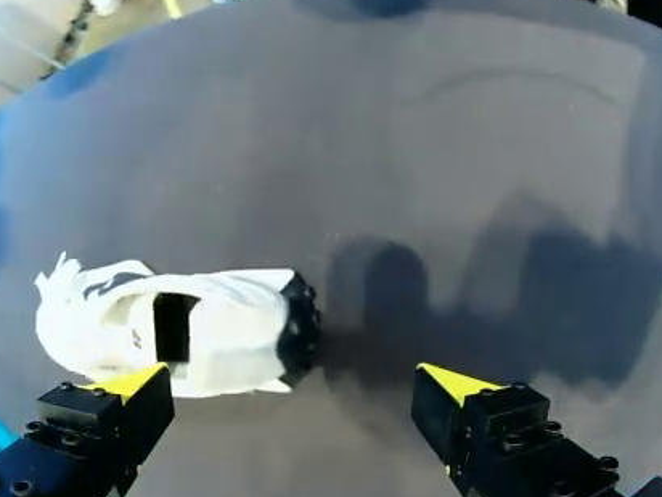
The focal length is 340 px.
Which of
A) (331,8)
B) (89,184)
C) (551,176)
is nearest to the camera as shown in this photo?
(551,176)

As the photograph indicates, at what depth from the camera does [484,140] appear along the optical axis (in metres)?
0.241

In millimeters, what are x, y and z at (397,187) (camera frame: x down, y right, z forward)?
(-45, 51, 250)

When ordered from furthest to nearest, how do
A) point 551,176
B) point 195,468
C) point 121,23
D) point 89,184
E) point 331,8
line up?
1. point 121,23
2. point 89,184
3. point 331,8
4. point 195,468
5. point 551,176

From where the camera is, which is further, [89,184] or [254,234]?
[89,184]

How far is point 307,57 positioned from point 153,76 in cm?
18.8

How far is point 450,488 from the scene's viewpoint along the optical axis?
209mm

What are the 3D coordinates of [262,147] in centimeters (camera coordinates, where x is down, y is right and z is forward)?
(-8.6, -5.7, 27.5)

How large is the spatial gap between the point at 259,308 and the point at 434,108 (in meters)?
0.204

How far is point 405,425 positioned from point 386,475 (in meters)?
0.047

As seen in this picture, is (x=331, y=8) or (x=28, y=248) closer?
(x=331, y=8)

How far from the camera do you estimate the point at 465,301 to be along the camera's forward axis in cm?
23.0

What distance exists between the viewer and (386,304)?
241 mm

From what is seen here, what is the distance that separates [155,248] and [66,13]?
8.751ft

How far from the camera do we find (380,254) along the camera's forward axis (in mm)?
246

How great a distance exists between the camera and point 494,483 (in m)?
0.055

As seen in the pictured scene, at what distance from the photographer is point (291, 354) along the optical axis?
0.629 feet

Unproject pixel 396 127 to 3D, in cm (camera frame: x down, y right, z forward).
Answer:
(-9.5, 5.3, 25.5)

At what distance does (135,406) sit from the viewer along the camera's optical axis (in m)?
0.074

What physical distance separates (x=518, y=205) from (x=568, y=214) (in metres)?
0.047

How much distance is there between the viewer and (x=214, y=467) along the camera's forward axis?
0.248 m

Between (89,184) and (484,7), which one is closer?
(484,7)

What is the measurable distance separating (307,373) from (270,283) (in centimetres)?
7.5
